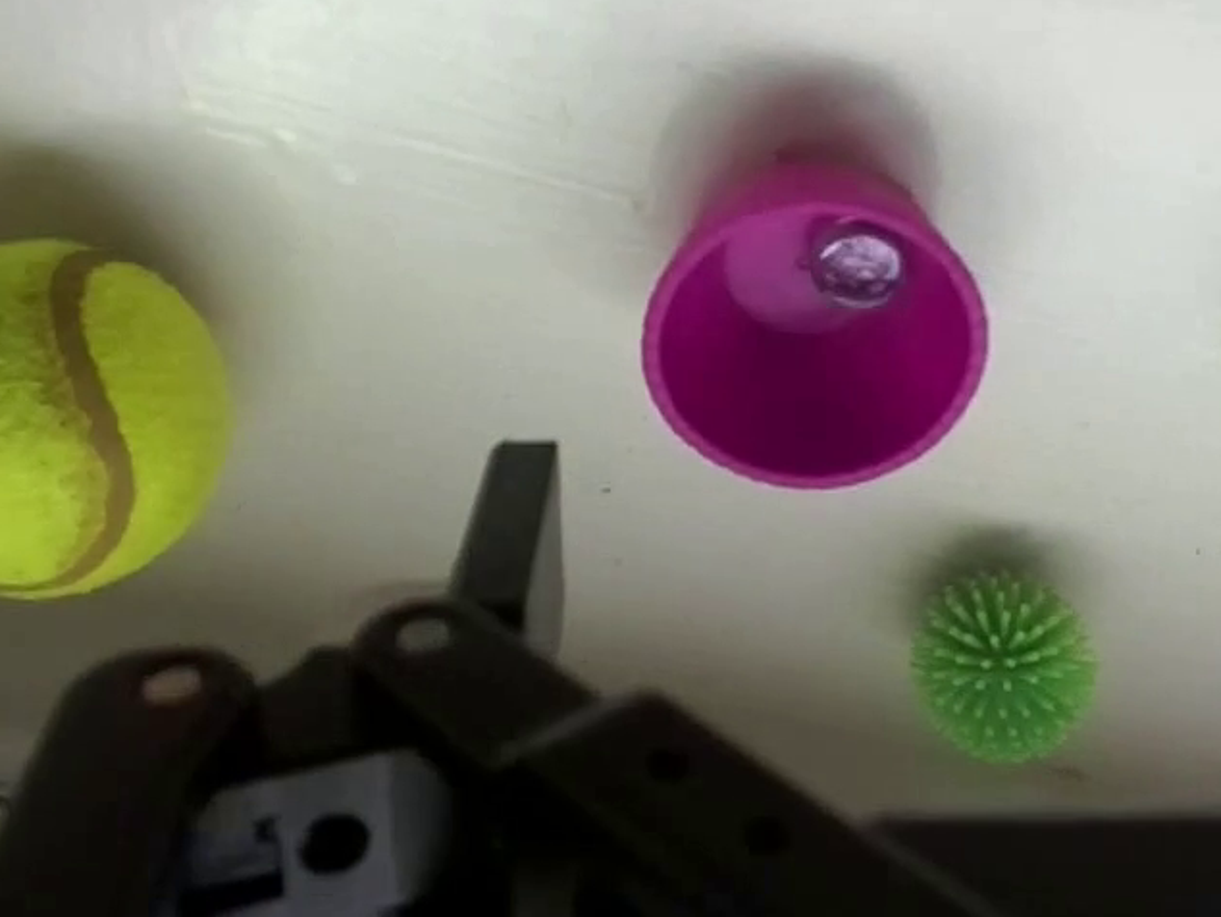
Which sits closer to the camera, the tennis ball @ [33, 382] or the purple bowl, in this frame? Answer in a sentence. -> The tennis ball is closest.
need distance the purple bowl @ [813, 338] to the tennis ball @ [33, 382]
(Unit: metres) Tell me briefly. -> 0.138 m
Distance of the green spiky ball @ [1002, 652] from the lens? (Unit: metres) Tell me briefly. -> About 0.292 m from the camera.
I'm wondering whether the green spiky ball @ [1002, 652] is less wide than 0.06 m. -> yes
